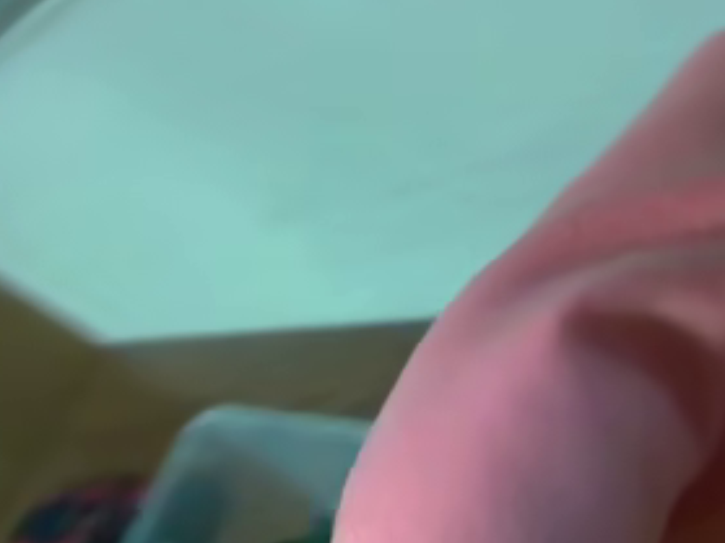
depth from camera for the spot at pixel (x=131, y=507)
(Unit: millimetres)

771 mm

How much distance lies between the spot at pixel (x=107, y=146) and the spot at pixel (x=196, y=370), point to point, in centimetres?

35.6 cm

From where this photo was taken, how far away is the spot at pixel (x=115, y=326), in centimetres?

115.6 cm

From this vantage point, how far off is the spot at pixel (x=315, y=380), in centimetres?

79.0 cm

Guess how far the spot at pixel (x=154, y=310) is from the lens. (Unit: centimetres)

102.9 cm

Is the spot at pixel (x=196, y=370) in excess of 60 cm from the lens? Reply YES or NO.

YES

